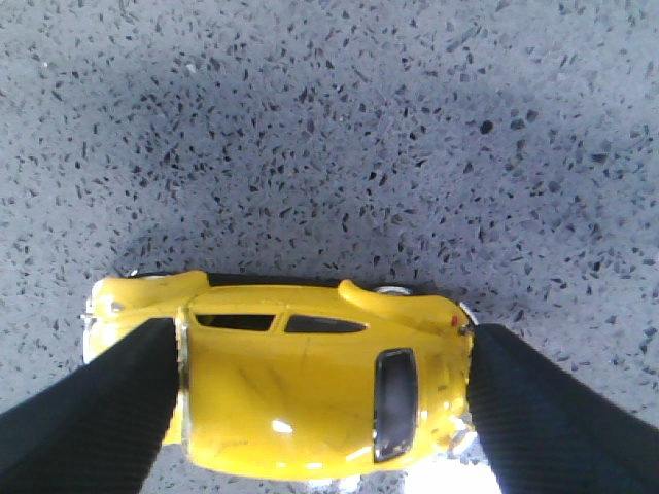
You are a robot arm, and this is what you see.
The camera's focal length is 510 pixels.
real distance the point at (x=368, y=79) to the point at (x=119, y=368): 9.5 cm
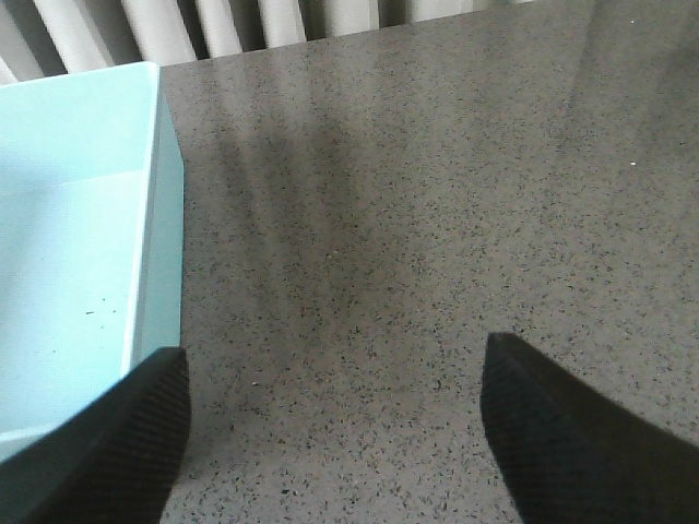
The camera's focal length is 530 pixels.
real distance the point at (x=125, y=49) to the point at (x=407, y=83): 35.7 cm
